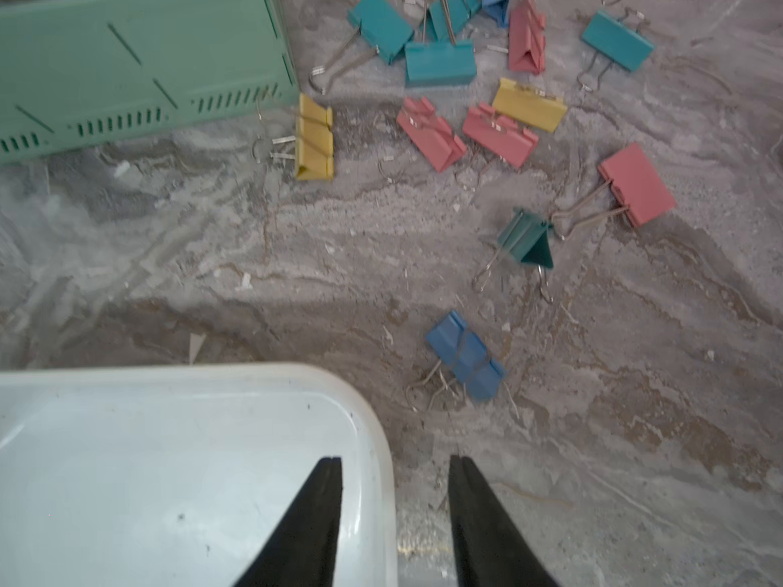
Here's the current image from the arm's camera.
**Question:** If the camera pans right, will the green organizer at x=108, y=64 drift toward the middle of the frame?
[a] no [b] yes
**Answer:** [a]

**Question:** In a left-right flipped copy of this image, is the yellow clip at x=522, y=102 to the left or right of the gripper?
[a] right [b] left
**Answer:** [b]

